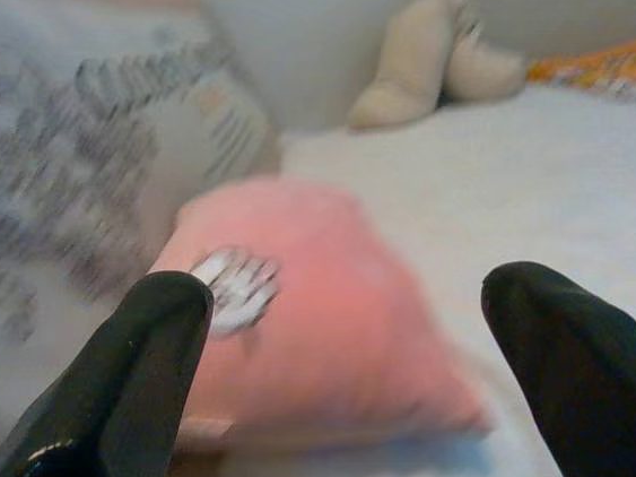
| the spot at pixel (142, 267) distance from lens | 0.461 m |
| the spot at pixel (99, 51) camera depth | 0.548 m |
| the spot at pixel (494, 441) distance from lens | 0.336 m |
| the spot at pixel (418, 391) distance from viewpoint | 0.315 m |
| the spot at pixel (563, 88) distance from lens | 1.151 m |
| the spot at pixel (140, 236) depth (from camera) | 0.477 m |
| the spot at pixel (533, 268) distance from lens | 0.096 m |
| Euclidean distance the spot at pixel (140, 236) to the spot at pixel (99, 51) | 0.243 m |
